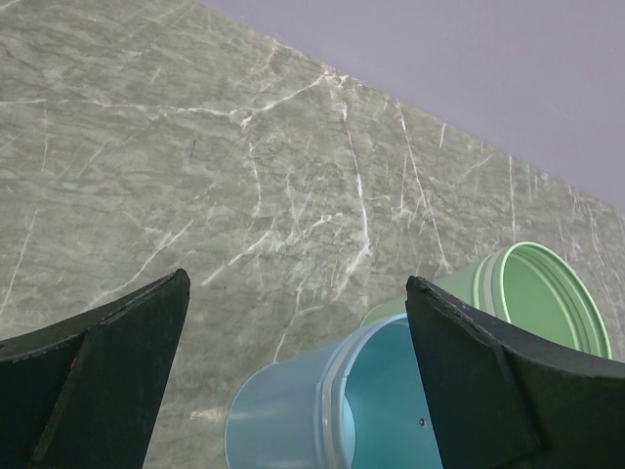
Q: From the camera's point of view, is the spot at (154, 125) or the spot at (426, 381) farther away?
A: spot at (154, 125)
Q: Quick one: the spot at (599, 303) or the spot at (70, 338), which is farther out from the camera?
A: spot at (599, 303)
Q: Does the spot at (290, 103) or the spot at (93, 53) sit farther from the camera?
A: spot at (290, 103)
